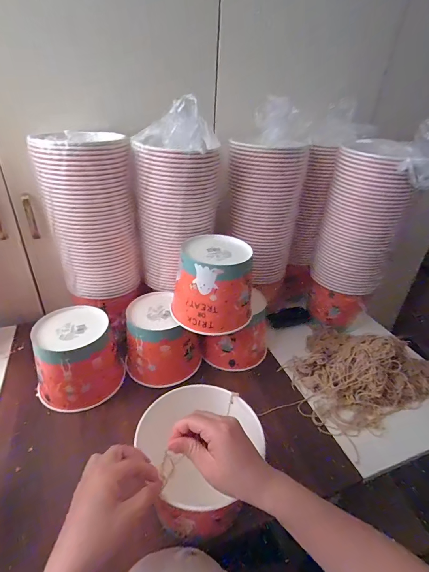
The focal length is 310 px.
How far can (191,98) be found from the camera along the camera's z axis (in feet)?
1.46

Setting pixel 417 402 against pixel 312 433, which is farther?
pixel 417 402

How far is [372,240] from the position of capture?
0.71m

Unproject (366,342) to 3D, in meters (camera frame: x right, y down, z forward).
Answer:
(0.329, 0.123, 0.666)

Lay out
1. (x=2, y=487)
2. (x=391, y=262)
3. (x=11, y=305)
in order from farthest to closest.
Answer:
(x=11, y=305) → (x=391, y=262) → (x=2, y=487)

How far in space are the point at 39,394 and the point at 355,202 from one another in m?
0.77

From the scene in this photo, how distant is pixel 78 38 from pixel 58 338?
70.6cm

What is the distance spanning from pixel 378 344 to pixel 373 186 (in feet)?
1.09

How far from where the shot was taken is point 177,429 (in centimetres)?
32.7

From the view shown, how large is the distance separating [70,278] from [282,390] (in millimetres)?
506

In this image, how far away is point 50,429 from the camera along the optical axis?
0.53 meters

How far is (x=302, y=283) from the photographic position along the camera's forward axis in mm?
805

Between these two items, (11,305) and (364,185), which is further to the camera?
(11,305)

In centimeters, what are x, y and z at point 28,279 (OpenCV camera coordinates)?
(-48.7, -1.8, 80.5)

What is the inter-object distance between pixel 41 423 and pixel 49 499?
13.4 cm

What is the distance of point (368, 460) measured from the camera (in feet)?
1.72

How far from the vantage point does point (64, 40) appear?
726mm

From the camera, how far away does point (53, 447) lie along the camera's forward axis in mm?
512

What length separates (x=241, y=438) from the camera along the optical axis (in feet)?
1.07

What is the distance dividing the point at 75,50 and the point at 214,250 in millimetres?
619

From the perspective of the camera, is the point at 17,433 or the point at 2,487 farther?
the point at 17,433

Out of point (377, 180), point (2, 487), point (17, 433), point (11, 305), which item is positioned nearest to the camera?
point (2, 487)

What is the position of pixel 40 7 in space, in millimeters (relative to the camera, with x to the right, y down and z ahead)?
(-386, -619, 685)
